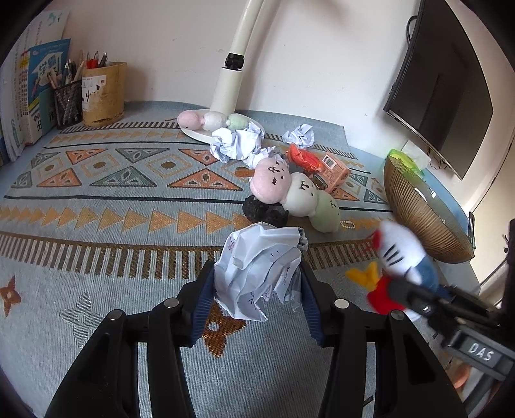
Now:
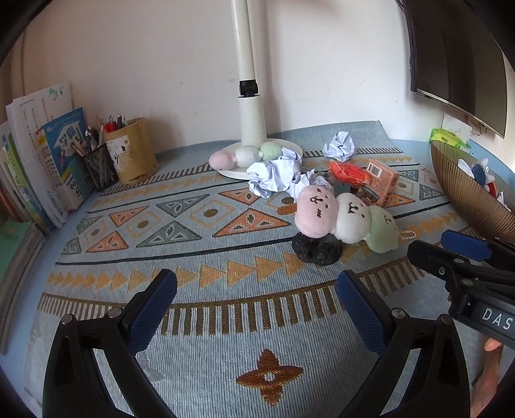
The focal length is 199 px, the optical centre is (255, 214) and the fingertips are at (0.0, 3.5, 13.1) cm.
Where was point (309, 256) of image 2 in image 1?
[258, 217]
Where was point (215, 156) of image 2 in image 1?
[186, 113]
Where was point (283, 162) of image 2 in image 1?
[247, 133]
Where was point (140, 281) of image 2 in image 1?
[89, 218]
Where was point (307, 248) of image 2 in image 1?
[257, 210]
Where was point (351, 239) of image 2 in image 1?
[297, 212]
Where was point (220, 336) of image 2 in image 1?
[165, 280]
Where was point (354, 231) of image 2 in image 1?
[301, 206]
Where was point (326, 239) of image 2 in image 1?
[275, 207]
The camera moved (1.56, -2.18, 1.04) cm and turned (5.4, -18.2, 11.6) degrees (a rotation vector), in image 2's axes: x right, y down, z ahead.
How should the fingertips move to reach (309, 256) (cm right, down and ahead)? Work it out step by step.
In image 1: (258, 217)
Lens distortion: small
Corrected for the turn = (258, 217) rotated by (-5.4, 18.2, -11.6) degrees = (326, 229)
Parallax in y = 229 - 256 = -27 px
Pixels from centre = 229 - 214 = 15 px
Depth = (focal length * move down - pixels from centre * move ahead) / parallax = (199 * (-2.18) - 15 * 1.04) / (-27) = (-433.82 - 15.6) / (-27) = -449.42 / (-27) = 16.6 cm
Right of the camera ≈ 4.7 cm
Down from the camera ≈ 3.7 cm
Offset = (right, down, depth) - fingertips = (4.7, 3.7, 16.6) - (0.0, 3.5, 13.1) = (4.7, 0.2, 3.5) cm
Between the fingers? no
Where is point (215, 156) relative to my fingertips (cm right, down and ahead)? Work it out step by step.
In image 1: (186, 113)
Lens distortion: too large to triangulate
Estimated depth ≈ 26.5 cm
Right of the camera ≈ -5.5 cm
Down from the camera ≈ -8.2 cm
Offset = (right, down, depth) - fingertips = (-5.5, -8.2, 26.5) - (0.0, 3.5, 13.1) = (-5.5, -11.7, 13.4) cm
Between the fingers? no
